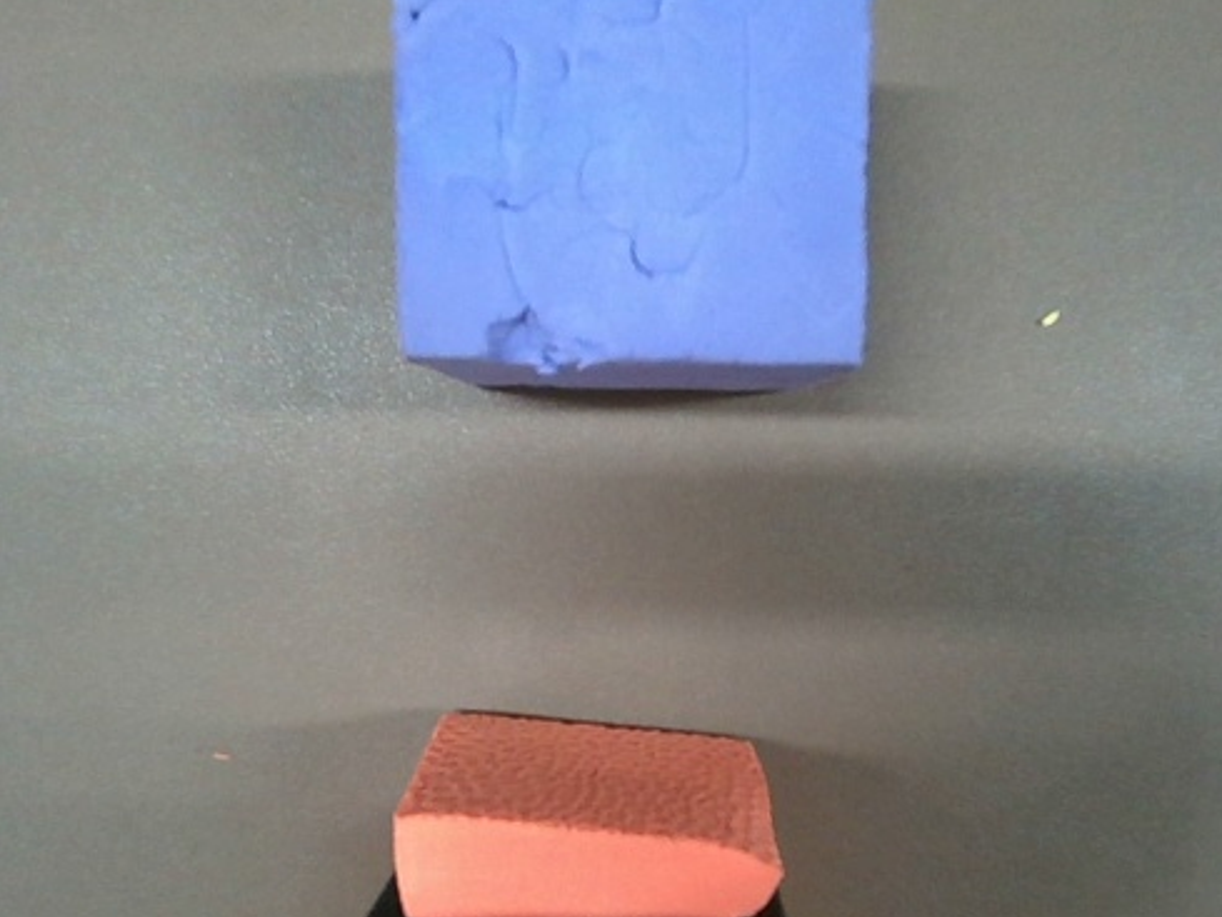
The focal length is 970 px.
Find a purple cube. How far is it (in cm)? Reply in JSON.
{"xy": [633, 171], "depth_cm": 12.5}
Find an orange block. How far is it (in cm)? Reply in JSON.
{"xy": [583, 835], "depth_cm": 13.6}
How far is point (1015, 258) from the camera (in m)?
0.183
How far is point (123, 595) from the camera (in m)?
0.188
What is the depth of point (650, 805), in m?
0.146
